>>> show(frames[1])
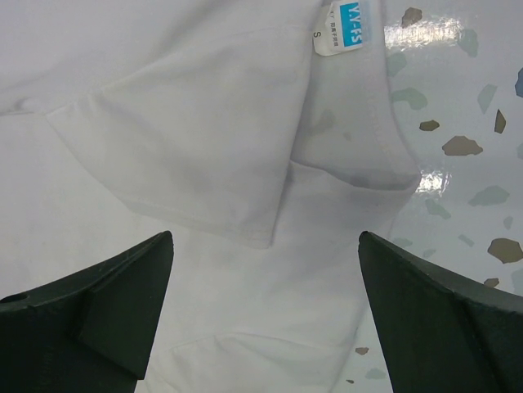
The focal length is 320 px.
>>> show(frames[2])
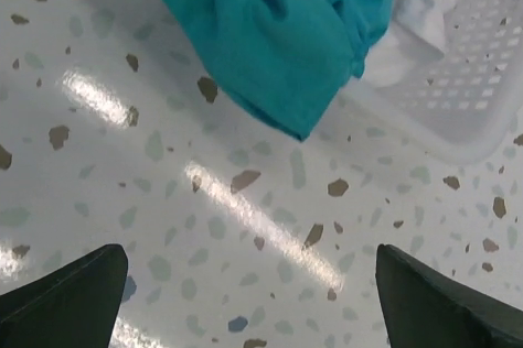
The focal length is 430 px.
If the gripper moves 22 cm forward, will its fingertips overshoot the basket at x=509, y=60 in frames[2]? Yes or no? yes
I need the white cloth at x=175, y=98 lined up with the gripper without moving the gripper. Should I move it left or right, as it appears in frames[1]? right
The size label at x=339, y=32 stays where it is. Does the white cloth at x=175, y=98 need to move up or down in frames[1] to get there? up
